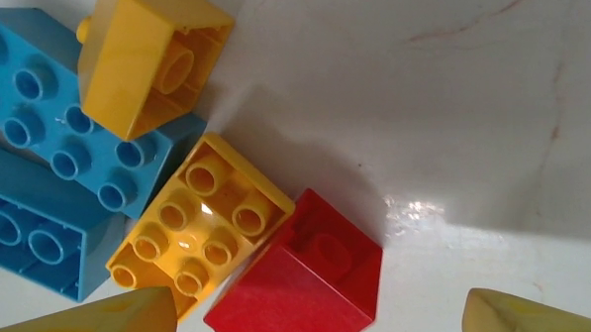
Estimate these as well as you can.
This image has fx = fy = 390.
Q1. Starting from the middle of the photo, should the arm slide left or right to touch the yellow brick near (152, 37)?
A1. left

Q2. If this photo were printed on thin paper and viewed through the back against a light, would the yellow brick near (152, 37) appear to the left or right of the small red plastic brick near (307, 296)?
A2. right

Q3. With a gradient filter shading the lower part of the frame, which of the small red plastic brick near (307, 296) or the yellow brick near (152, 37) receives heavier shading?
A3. the small red plastic brick

